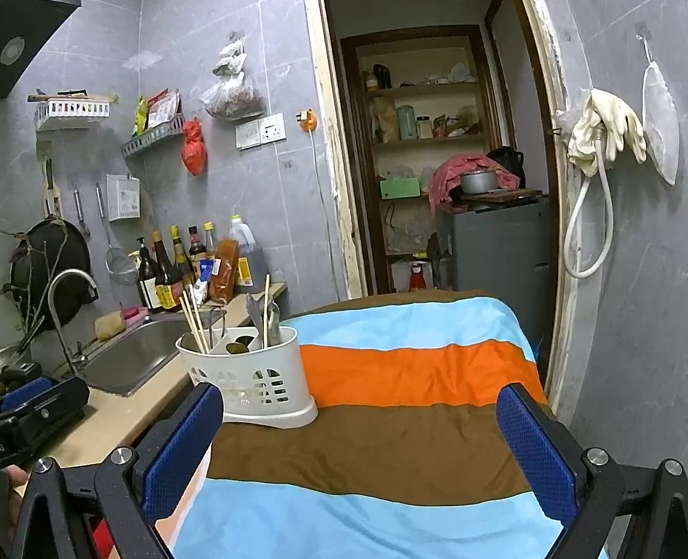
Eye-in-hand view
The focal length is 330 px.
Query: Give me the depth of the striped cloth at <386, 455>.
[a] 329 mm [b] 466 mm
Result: a
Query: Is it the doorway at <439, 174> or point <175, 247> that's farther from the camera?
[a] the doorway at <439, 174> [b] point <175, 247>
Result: a
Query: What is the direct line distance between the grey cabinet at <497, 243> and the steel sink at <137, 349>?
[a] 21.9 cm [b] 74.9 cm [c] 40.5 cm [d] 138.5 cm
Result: d
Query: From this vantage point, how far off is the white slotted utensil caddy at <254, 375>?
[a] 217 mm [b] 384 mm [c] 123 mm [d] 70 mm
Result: b
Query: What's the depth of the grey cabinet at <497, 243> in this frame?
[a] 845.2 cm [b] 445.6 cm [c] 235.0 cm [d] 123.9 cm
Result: d
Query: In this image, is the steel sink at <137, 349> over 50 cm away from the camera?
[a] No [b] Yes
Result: b
